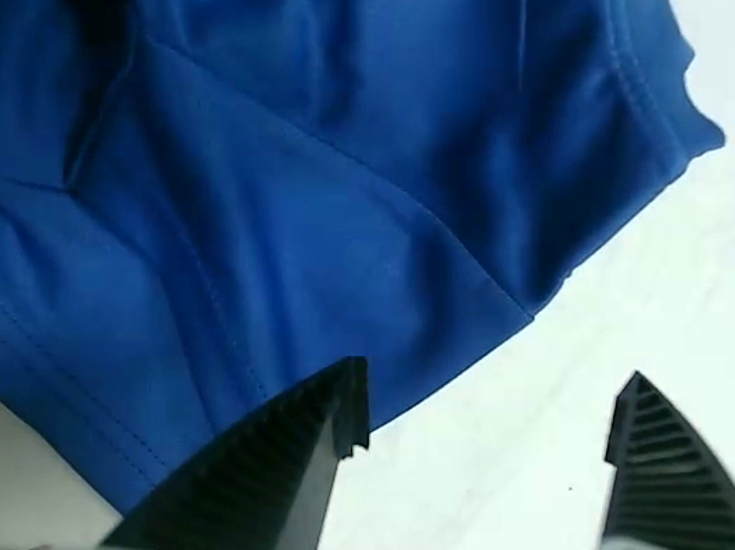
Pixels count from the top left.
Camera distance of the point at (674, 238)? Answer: 20.6 centimetres
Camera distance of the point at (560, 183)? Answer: 19.1 centimetres
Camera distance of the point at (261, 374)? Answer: 18.6 centimetres
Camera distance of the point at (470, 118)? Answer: 18.7 centimetres
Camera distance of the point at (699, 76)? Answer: 20.0 centimetres
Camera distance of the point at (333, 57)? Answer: 17.8 centimetres
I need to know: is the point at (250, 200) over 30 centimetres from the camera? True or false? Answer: false
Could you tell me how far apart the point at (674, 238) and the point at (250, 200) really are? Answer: 13.9 centimetres
